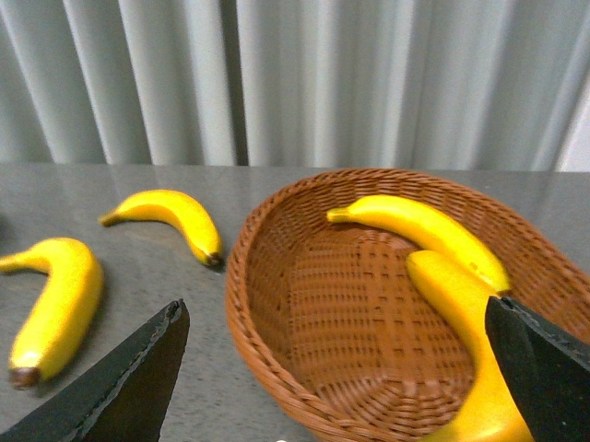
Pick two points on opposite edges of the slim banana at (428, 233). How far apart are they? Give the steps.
True size ≈ 15.7 cm
Endpoints: (353, 202), (500, 263)
Apparent size = √((500 − 353)² + (263 − 202)²) = 159 px
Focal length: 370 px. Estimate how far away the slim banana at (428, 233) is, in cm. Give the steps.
Distance = focal length × true size ÷ apparent size = 370 × 15.7 ÷ 159 = 36.5 cm
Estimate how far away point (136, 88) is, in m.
0.613
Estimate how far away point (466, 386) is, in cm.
24.2
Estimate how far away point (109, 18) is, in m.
0.548
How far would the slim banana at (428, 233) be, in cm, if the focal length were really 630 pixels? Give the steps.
Distance = focal length × true size ÷ apparent size = 630 × 15.7 ÷ 159 = 62.2 cm
